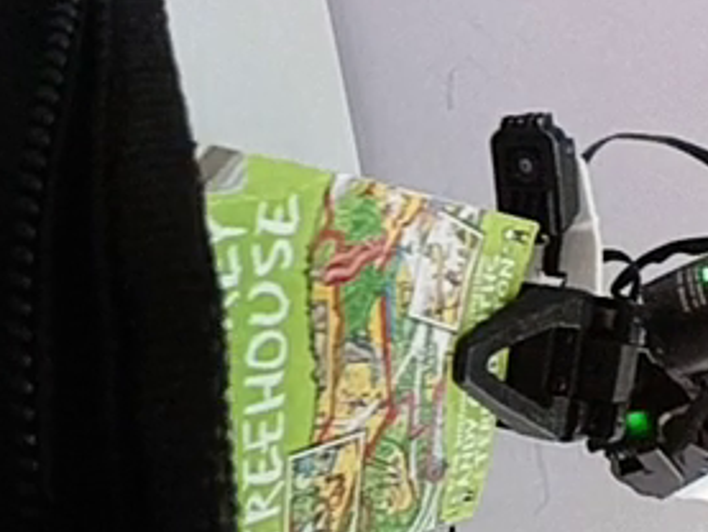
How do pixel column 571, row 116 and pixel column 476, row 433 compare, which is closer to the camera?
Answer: pixel column 476, row 433
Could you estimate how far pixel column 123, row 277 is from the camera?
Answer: approx. 83 mm
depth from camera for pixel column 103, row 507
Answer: approx. 81 mm
